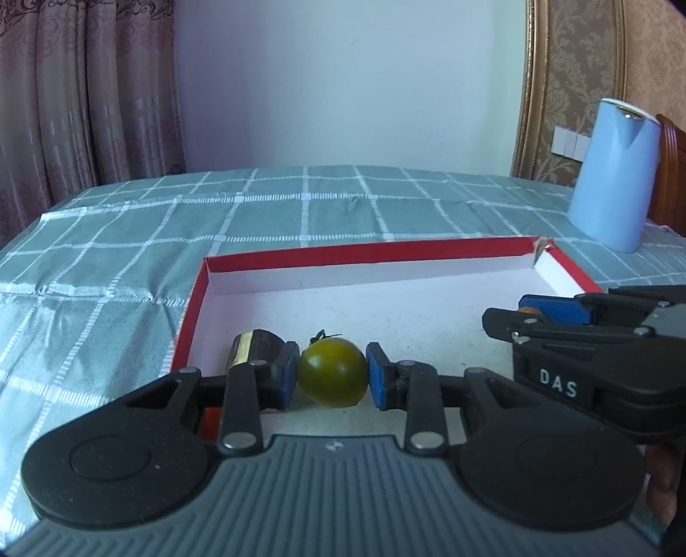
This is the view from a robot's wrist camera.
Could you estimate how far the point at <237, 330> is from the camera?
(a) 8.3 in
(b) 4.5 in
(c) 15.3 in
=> (a)
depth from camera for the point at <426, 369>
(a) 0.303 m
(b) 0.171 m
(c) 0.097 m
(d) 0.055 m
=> (c)
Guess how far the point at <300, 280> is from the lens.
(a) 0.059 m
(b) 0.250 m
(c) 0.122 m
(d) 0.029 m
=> (b)
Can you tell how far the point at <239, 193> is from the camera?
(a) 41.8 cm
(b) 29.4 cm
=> (a)
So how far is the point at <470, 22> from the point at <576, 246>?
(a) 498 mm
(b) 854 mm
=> (b)
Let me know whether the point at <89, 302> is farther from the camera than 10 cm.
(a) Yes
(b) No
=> (a)
